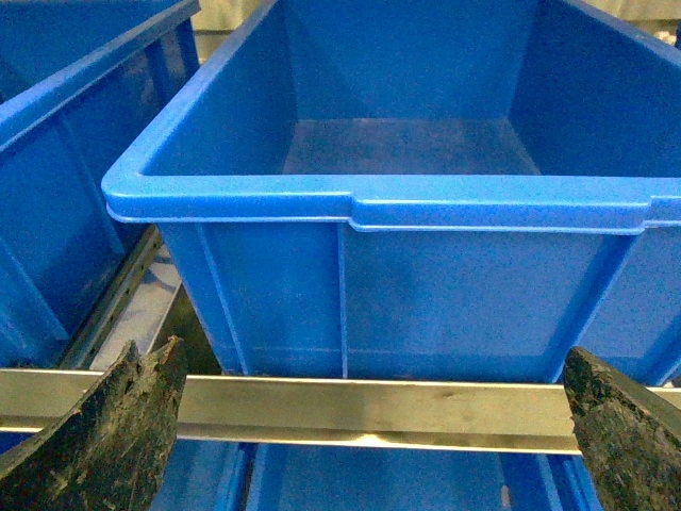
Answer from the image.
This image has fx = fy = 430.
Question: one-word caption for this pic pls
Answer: Bin

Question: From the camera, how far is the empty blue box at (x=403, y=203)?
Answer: around 16.3 cm

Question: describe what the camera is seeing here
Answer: A close view of an empty blue plastic bin on a metal rack, with more blue plastic beside and below it and dark gripper fingers at the lower corners.

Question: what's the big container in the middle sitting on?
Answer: It's sitting on a metal rack with a shiny rail along the front.

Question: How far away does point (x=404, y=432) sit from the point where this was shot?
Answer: around 28.2 cm

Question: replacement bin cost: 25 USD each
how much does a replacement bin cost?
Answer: 25 USD each

